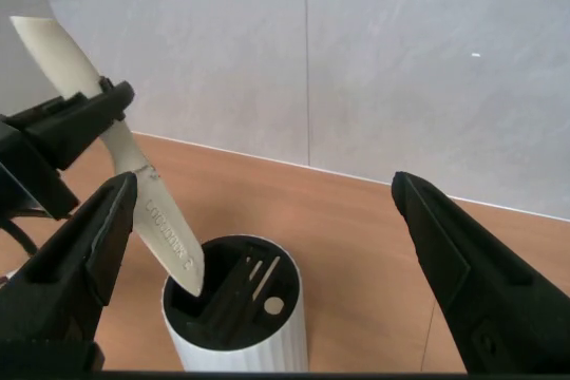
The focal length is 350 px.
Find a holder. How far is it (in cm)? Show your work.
Position in the image: (243, 327)
Opposite edges: (162, 302), (303, 302)
Span in pixels = 303 - 162 = 141 px
Physical span ≈ 14.6 cm
Depth = focal length × physical span / span in pixels = 350 × 14.6 / 141 = 36.2 cm
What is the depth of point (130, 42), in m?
0.93
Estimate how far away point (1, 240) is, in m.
0.81
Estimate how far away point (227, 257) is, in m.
0.41
